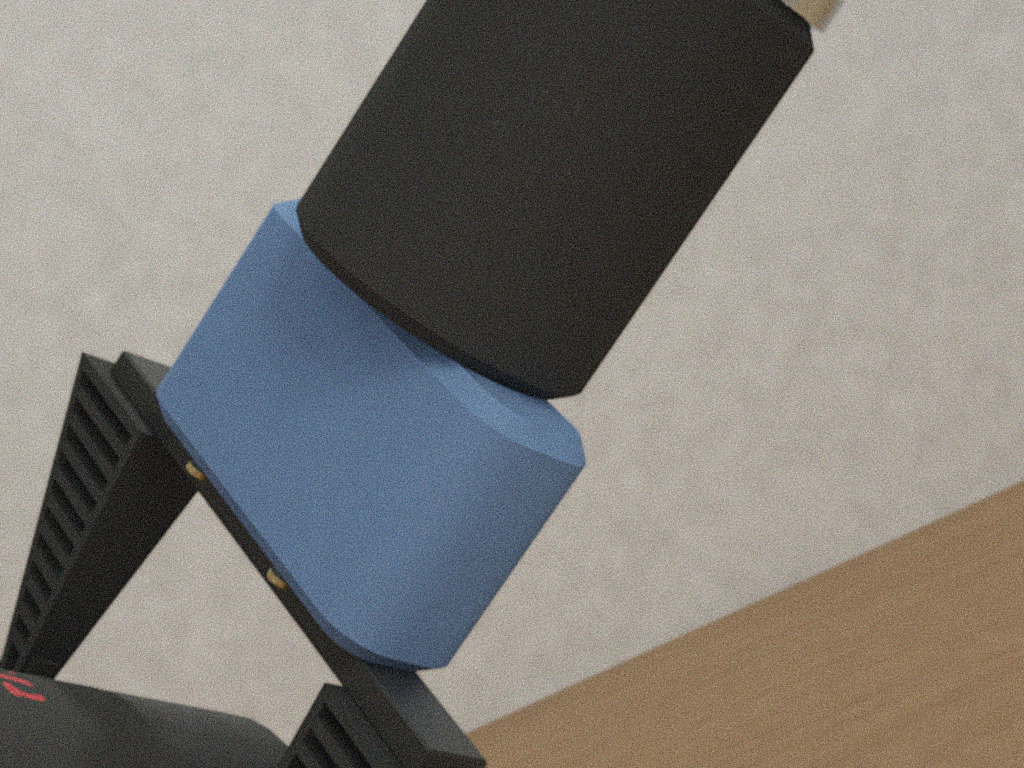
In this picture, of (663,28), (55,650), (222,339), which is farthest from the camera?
(55,650)

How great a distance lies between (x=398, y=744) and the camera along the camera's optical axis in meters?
0.304

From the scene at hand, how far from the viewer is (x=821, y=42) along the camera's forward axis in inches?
153.08

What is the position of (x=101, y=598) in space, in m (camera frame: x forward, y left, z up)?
(0.383, 0.083, -0.043)

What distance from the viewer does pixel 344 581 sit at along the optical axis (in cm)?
31.1

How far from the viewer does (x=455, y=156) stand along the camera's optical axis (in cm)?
30.3

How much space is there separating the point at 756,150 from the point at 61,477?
3.535 meters

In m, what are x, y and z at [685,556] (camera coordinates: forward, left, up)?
(3.808, -0.348, -0.346)

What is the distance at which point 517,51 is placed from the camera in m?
0.299

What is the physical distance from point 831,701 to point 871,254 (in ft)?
3.600

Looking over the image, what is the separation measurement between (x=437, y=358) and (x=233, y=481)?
0.049m

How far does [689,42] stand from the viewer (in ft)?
0.974

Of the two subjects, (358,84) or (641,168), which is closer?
(641,168)

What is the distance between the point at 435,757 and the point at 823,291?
3683 millimetres

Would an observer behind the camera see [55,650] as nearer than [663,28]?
No

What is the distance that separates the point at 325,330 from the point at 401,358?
0.83 inches

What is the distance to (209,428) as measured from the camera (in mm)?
345

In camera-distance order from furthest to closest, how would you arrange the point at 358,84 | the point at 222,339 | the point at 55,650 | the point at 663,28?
1. the point at 358,84
2. the point at 55,650
3. the point at 222,339
4. the point at 663,28

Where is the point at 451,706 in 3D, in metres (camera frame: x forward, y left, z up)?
(3.611, 0.115, -0.614)

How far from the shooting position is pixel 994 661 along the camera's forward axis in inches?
126.73

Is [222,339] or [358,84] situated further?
[358,84]

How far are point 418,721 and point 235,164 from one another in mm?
3154

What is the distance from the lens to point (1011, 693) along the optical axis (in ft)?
10.075
